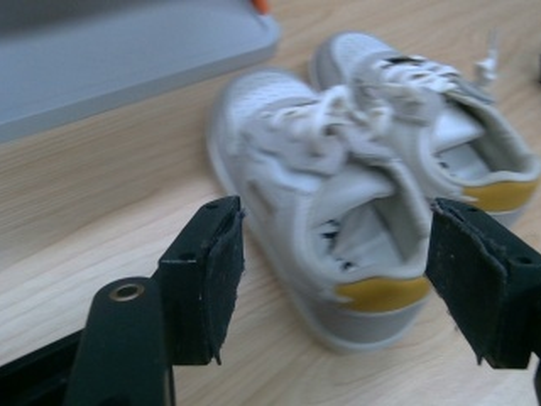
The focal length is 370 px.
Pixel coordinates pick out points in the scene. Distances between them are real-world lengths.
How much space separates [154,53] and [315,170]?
0.16 metres

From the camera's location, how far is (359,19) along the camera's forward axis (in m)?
0.29

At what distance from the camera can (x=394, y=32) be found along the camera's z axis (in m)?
0.29

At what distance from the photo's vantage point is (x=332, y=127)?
14.6 centimetres

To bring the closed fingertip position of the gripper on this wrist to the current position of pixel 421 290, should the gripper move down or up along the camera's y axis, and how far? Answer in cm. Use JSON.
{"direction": "down", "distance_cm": 2.2}

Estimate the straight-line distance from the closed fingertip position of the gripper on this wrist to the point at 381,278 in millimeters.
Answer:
25

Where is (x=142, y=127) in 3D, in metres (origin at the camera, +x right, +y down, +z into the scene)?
(-0.075, -0.044, 0.223)

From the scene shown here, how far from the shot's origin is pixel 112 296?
68 millimetres

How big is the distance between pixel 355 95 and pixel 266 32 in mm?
103

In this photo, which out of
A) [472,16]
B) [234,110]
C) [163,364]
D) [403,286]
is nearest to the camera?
[163,364]

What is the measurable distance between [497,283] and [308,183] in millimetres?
83

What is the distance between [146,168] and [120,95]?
50 mm

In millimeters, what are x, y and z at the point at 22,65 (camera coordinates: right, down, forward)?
(-144, -81, 226)

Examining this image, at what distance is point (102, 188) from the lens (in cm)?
20.2

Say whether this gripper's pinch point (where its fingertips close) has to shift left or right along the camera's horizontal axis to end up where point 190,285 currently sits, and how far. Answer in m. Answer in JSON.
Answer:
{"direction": "left", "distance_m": 0.034}

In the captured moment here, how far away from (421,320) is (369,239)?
0.182 ft

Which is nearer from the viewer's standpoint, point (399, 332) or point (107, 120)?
point (399, 332)

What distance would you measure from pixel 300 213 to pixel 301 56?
169mm

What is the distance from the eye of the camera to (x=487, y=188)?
15.6 cm

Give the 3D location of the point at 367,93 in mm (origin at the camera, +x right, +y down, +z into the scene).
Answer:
(49, -55, 181)

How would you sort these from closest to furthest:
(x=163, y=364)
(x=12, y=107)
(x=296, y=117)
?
(x=163, y=364) < (x=296, y=117) < (x=12, y=107)

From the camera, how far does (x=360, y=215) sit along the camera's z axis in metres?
0.17

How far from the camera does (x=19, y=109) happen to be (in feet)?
0.69

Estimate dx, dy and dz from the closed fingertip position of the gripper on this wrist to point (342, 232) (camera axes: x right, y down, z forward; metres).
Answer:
(0.014, 0.006, 0.055)

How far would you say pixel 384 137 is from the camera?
16.4 centimetres

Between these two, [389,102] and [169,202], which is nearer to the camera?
[389,102]
